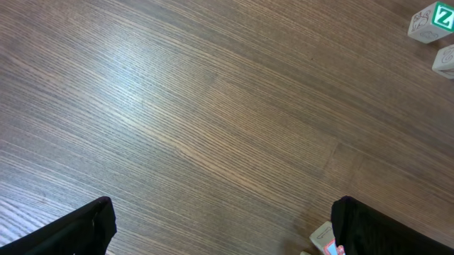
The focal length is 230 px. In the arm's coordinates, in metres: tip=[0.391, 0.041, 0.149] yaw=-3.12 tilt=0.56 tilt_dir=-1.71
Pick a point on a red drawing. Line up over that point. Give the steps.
Red drawing: pixel (421, 18)
Where the gripper would land: (212, 172)
Gap right in the picture ≈ 0.247 m
Gap up in the picture ≈ 0.185 m
Picture right, in the arm's axes = (cos(yaw), sin(yaw)) = (cos(-3.12), sin(-3.12)) = (-1.000, -0.022)
Picture up, in the arm's axes = (-sin(yaw), cos(yaw)) = (0.022, -1.000)
Move = gap right × picture right + gap up × picture up = 0.247 × (-1.000, -0.022) + 0.185 × (0.022, -1.000) = (-0.243, -0.190) m
New position = tip + move = (0.391, 0.041) + (-0.243, -0.190) = (0.148, -0.149) m
Length of the move = √((-0.243)² + (-0.190)²) = 0.308 m
Lined up before moving (within 0.02 m)? 0.308 ≥ 0.02, so no
